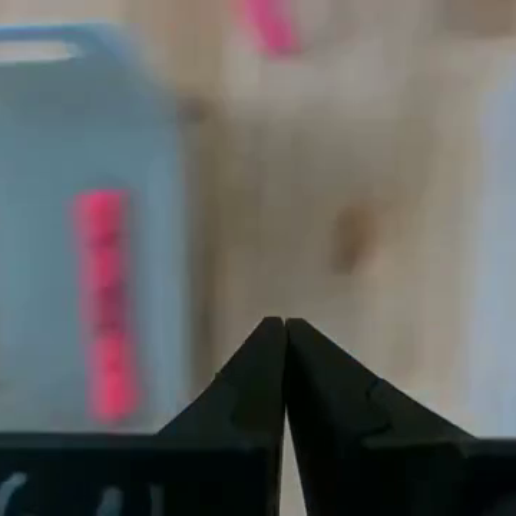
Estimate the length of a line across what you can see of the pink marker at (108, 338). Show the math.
Real size ≈ 12.5 cm
Edges: (98, 189), (115, 422)
Size in pixels = √((115 - 98)² + (422 - 189)²) = 234 px
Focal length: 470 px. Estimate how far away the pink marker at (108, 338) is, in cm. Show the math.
Depth = focal length · real size / size in pixels = 470 · 12.5 / 234 = 25.1 cm
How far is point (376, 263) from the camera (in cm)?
23.7
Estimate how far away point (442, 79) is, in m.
0.221
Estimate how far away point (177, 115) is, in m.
0.239
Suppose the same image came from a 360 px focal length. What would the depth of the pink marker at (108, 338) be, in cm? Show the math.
Depth = focal length · real size / size in pixels = 360 · 12.5 / 234 = 19.2 cm
